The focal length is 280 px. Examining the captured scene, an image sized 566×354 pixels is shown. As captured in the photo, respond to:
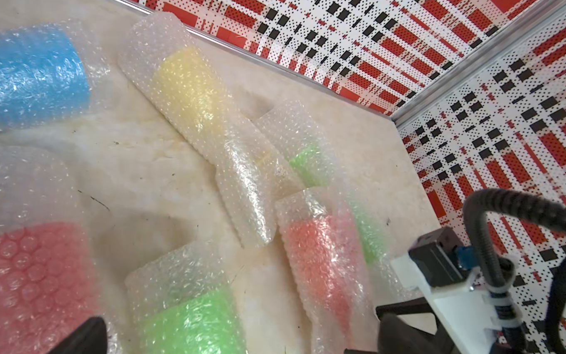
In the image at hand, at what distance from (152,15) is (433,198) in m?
0.79

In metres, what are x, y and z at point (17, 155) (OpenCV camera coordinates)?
(-0.194, -0.015, 0.177)

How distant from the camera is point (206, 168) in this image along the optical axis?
0.39 m

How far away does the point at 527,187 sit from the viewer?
68.2cm

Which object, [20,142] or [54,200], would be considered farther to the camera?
[20,142]

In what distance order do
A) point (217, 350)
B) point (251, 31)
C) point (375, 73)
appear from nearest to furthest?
point (217, 350) < point (251, 31) < point (375, 73)

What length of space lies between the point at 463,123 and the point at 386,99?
19.0cm

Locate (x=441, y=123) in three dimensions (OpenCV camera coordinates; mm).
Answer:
(418, -136, 834)

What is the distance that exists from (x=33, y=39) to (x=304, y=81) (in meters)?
0.54

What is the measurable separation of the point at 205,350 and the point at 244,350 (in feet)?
0.13

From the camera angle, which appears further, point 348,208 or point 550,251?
point 550,251

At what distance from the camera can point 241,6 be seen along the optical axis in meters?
0.55

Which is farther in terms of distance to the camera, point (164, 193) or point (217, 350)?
point (164, 193)

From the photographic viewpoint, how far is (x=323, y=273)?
32.3 centimetres

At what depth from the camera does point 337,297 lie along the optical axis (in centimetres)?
32.0

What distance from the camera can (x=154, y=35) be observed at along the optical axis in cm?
34.5

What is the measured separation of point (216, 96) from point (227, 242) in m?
0.17

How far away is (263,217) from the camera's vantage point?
350mm

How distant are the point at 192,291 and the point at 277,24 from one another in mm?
554

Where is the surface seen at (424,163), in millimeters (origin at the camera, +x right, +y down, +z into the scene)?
(385, -38, 856)

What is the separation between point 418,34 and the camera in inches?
27.44

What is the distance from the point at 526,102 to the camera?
70.5 cm

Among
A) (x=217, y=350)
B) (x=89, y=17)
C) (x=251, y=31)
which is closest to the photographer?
(x=217, y=350)
